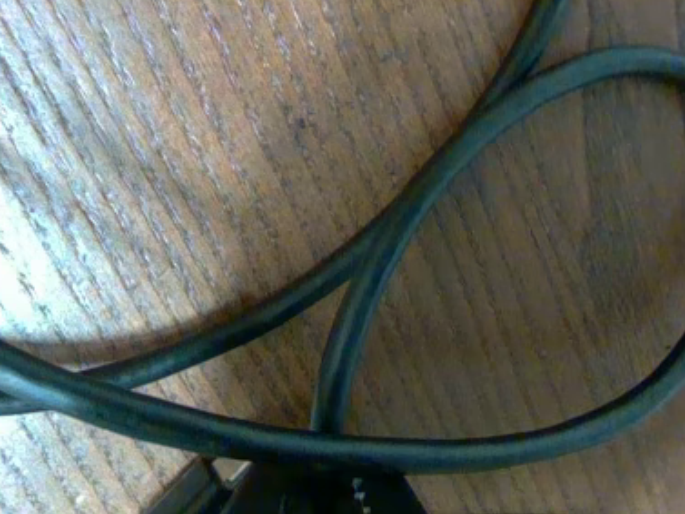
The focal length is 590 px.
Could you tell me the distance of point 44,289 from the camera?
0.277 feet

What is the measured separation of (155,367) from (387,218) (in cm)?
4.2

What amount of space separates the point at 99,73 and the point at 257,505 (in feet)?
0.20

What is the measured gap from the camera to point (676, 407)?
0.12 m

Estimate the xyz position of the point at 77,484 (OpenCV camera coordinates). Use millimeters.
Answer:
(-43, 37, 93)

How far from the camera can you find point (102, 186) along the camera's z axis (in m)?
0.08

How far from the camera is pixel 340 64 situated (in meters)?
0.09

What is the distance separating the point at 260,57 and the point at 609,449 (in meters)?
0.10

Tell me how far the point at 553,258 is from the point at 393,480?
47 mm

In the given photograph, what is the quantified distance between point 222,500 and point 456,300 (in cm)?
5.0

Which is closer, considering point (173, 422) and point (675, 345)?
point (173, 422)

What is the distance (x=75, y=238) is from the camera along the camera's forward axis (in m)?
0.08

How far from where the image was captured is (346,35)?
0.08m

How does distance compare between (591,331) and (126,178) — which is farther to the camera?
(591,331)

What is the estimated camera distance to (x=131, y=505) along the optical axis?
96 millimetres

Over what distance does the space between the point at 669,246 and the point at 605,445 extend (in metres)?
0.04

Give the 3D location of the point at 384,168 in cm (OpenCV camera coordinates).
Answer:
(0.6, -1.3, 9.0)

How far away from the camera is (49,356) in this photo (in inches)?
3.43

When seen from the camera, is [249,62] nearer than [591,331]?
Yes

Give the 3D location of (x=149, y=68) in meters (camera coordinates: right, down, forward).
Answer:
(-0.026, -0.026, 0.080)

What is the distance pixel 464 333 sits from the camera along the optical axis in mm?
101
